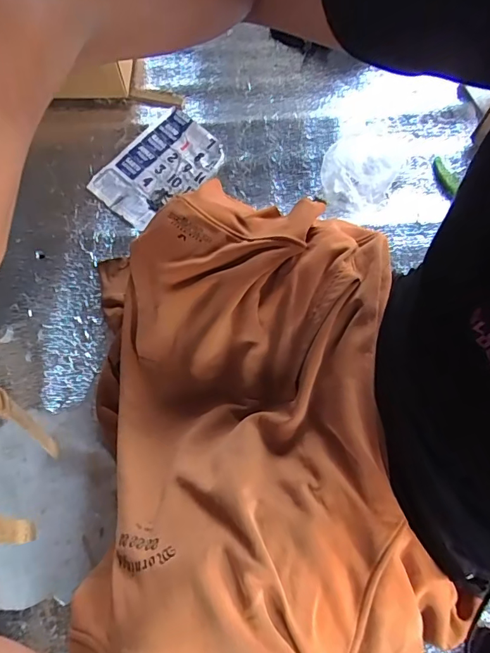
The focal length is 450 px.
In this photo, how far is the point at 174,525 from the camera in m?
0.459

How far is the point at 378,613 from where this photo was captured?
0.425 m

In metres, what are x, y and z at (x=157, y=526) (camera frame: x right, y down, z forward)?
(-0.090, 0.207, 0.464)

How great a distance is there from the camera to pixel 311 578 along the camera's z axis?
1.390 ft

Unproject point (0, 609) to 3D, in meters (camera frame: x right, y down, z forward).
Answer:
(-0.311, 0.360, 0.570)

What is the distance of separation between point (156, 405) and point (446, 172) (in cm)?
65.6

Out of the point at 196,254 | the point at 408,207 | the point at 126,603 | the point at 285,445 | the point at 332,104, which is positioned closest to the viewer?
the point at 126,603

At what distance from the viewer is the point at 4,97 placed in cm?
10.5

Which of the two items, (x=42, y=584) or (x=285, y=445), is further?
(x=42, y=584)

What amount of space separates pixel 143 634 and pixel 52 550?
0.264 metres

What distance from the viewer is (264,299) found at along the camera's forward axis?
0.559m

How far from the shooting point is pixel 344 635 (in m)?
0.424

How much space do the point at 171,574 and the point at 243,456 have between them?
13.4 centimetres

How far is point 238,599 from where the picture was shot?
403 mm

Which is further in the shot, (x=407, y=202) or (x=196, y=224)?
(x=407, y=202)

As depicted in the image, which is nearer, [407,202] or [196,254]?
[196,254]

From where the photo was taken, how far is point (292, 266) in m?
0.562

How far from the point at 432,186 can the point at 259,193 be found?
31.2cm

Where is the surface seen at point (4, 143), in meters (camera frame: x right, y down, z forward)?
(-0.058, -0.044, 0.109)

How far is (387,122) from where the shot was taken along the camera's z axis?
843 millimetres

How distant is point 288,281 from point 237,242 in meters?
0.085

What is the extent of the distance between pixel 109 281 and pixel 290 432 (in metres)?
0.416

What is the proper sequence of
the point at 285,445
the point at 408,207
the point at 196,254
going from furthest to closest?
the point at 408,207 > the point at 196,254 > the point at 285,445
